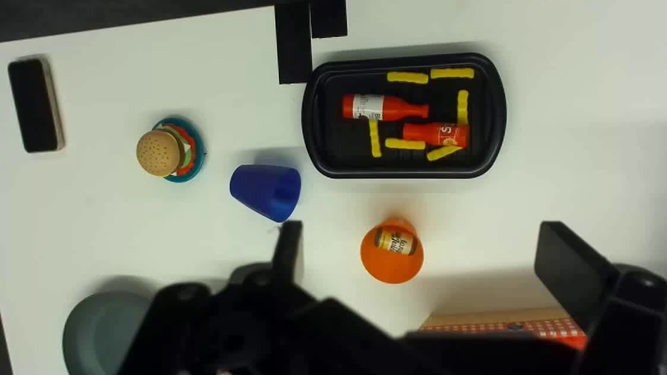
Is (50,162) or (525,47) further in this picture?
(50,162)

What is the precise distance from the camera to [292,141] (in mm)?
623

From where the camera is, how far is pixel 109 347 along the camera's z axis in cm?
79.4

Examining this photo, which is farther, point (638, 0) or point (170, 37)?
point (170, 37)

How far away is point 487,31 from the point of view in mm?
531

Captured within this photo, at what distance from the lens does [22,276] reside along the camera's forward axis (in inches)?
31.91

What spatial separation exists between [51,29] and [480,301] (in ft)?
5.673

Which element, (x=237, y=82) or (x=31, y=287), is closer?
(x=237, y=82)

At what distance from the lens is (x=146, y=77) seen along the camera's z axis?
2.161 feet

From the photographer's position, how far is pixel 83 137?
27.89 inches

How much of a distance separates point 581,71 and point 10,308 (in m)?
1.037

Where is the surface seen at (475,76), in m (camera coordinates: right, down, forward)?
(0.176, -0.138, 0.536)

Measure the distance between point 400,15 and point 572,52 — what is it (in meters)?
0.210

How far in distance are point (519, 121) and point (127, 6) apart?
1434 millimetres

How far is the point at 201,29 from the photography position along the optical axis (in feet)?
2.040

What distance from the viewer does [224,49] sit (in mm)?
619

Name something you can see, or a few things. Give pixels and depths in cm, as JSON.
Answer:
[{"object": "white table", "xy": [576, 54], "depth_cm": 51.3}, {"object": "small can", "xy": [395, 241], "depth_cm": 55.2}]

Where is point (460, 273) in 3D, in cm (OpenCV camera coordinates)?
(17.7, 11.9, 60.6)
